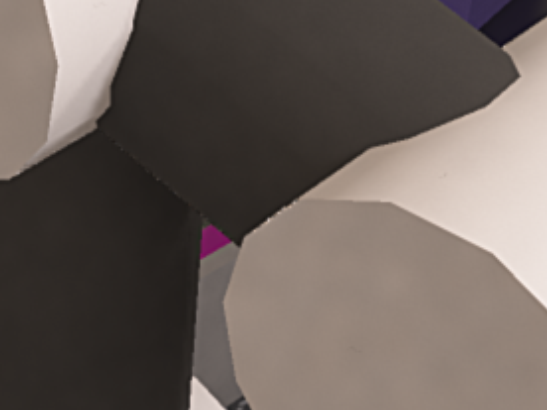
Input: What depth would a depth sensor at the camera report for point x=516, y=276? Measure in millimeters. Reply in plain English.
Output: I'd say 229 mm.
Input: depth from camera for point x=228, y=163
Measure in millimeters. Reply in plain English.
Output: About 283 mm from the camera.
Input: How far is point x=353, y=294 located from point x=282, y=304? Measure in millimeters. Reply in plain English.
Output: Roughly 22 mm.
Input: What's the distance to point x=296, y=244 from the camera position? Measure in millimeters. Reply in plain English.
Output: 263 mm.
